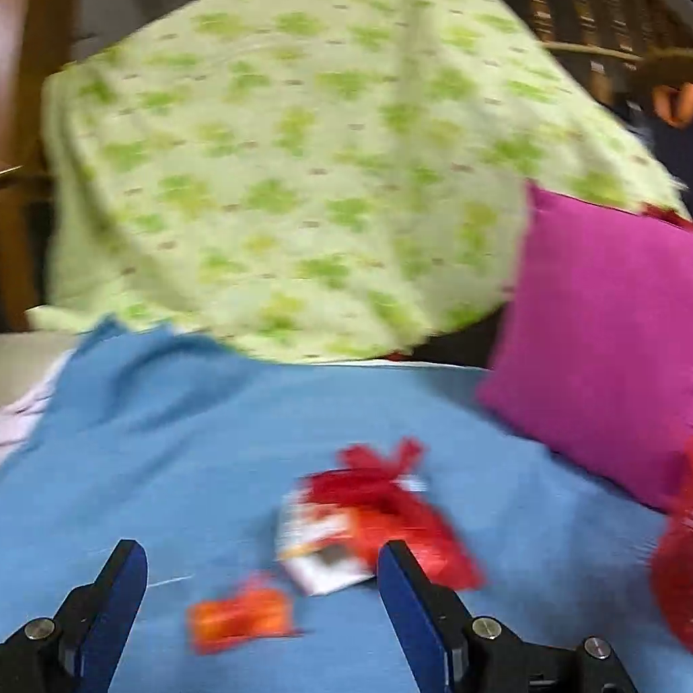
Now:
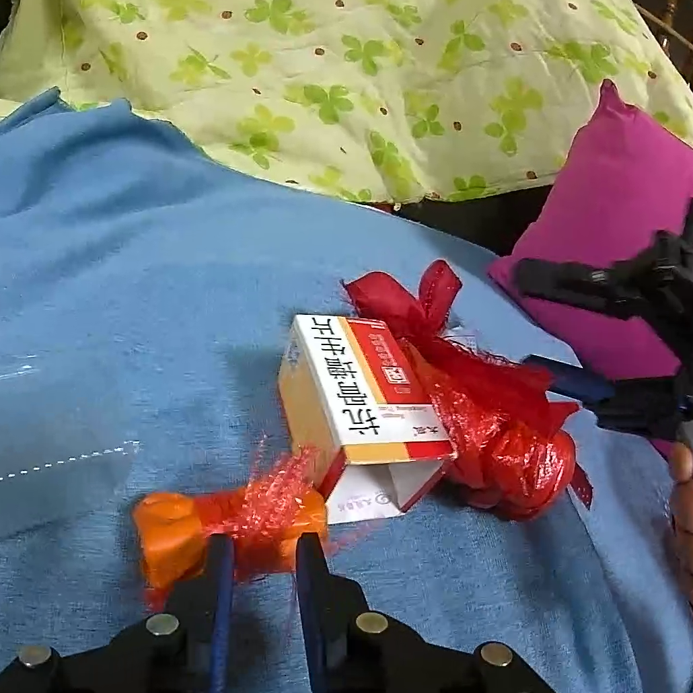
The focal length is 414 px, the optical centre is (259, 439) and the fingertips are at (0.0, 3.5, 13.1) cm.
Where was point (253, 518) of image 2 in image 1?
[243, 608]
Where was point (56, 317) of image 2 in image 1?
[146, 508]
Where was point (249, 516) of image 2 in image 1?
[240, 608]
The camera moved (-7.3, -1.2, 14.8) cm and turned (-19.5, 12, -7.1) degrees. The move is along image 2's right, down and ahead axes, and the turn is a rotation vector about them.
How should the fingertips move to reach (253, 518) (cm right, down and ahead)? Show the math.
Same point in image 1: (243, 608)
Lens distortion: small
With the camera's turn undone = (243, 608) rotated by (19.5, -12, 7.1) degrees = (146, 453)
Parallax in x = 146 − 253 = -107 px
Pixels from centre = 146 − 259 = -113 px
Depth = (focal length × move right − pixels from centre × move ahead) / parallax = (414 × (-7.3) − (-113) × 14.8) / (-107) = (-3022.2 − (-1672.4)) / (-107) = -1349.8 / (-107) = 12.6 cm
Right of the camera = (x − centre x) × depth / focal length = (253 − 259) × 12.6 / 414 = -0.2 cm
Down from the camera = (y − centre y) × depth / focal length = (518 − 439) × 12.6 / 414 = 2.4 cm
Offset = (right, down, depth) − fingertips = (-0.2, 2.4, 12.6) − (0.0, 3.5, 13.1) = (-0.2, -1.1, -0.5) cm
Between the fingers? maybe
